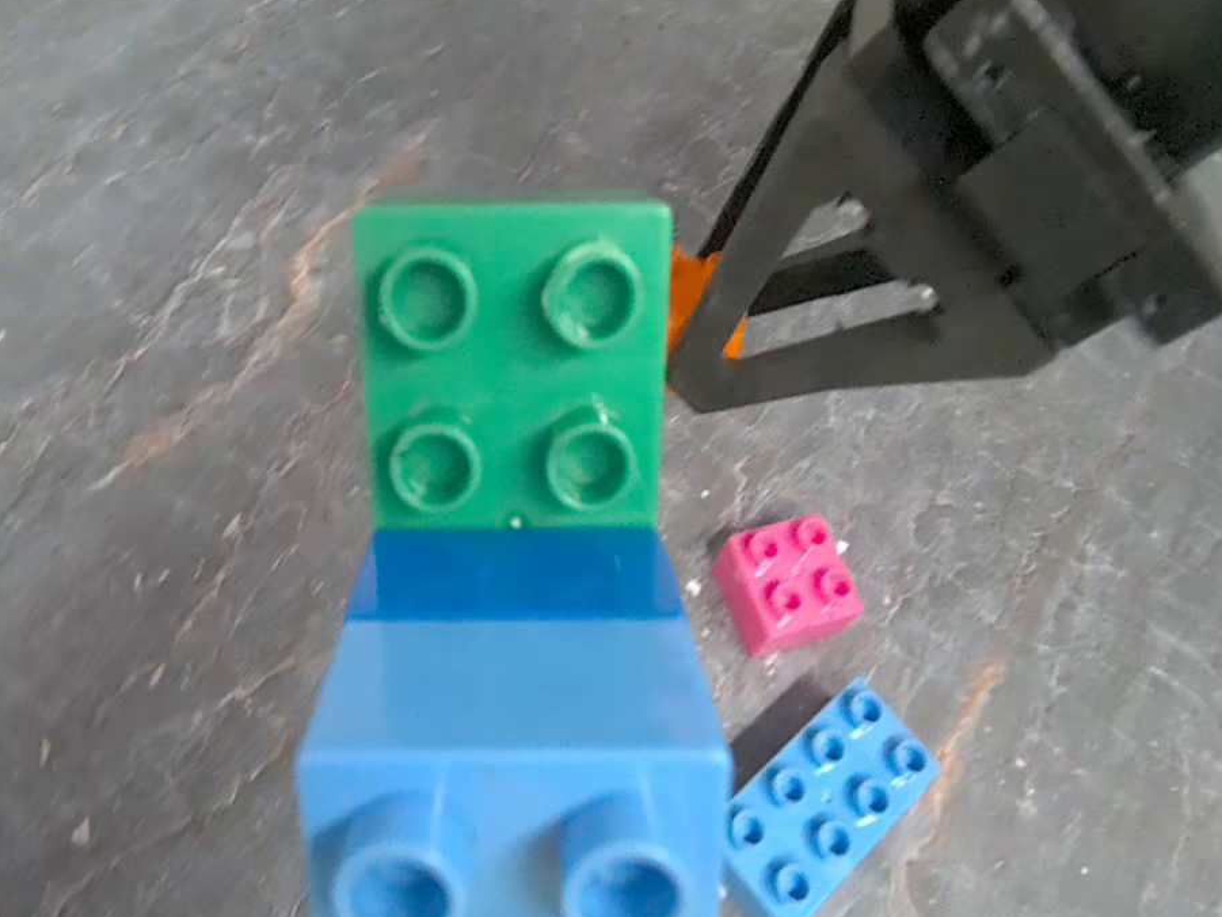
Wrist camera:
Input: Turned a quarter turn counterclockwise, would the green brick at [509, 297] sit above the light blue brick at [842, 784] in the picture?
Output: No.
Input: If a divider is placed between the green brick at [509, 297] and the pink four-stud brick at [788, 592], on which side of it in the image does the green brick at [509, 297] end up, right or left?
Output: Left.
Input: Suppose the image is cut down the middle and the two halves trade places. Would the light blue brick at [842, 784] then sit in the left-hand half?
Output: Yes.
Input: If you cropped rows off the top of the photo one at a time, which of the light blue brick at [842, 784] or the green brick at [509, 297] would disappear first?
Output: The green brick.
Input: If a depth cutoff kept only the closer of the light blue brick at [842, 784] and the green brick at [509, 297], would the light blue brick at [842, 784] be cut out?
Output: Yes.
